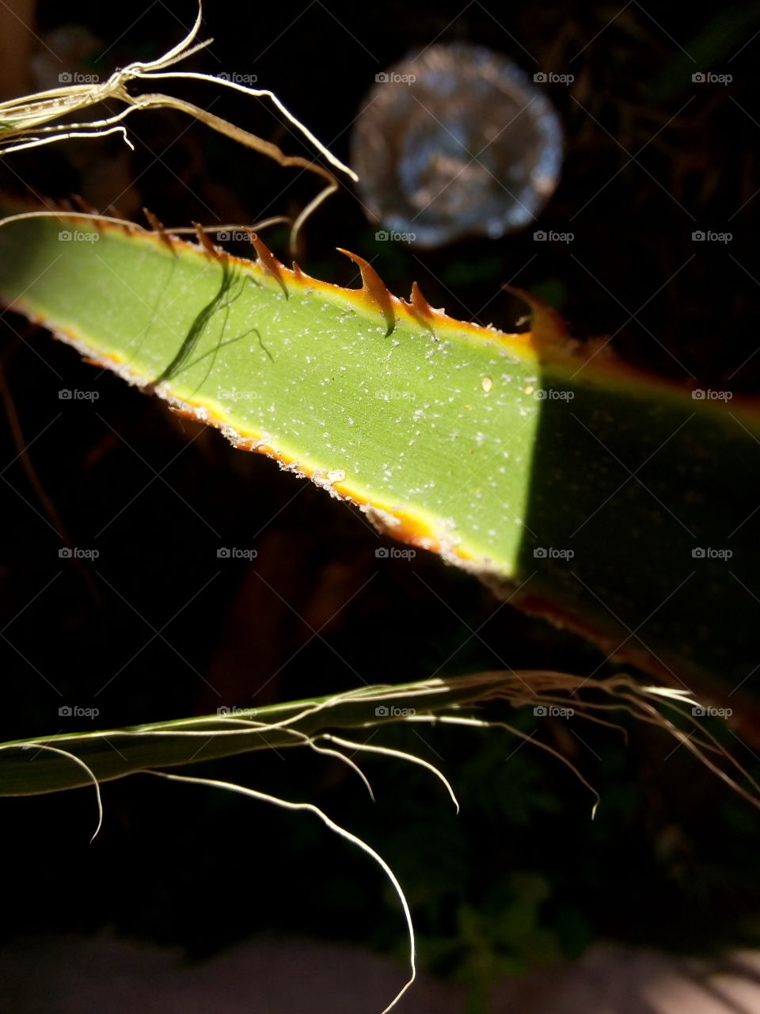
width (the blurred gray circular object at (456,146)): 7cm.
